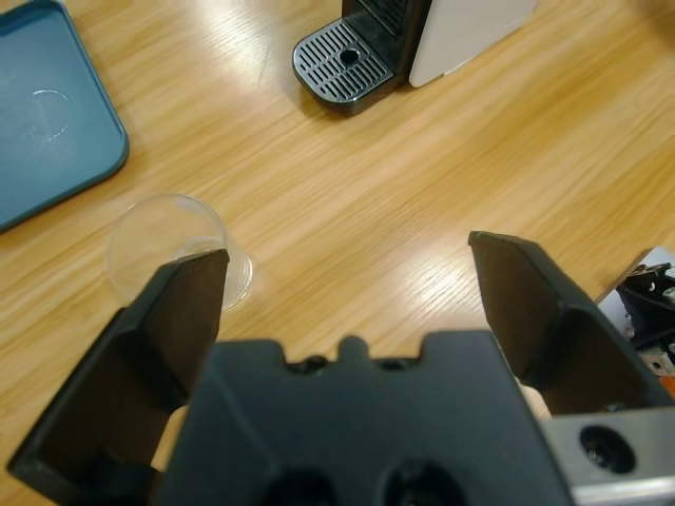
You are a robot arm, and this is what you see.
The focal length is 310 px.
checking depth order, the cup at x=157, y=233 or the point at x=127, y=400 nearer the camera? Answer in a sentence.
Between the point at x=127, y=400 and the cup at x=157, y=233, the nearer to the camera turns out to be the point at x=127, y=400.

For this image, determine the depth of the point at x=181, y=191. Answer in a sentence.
In this image, the depth of the point at x=181, y=191 is roughly 28.7 centimetres.

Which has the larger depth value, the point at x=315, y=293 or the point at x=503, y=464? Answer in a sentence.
Of the point at x=315, y=293 and the point at x=503, y=464, the one sitting further away is the point at x=315, y=293.

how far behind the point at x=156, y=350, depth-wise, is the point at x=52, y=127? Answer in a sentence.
The offset in depth of the point at x=52, y=127 relative to the point at x=156, y=350 is 21.0 centimetres.

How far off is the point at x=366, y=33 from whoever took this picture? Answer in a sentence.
Relative to the camera, the point at x=366, y=33 sits at a depth of 29.6 centimetres.

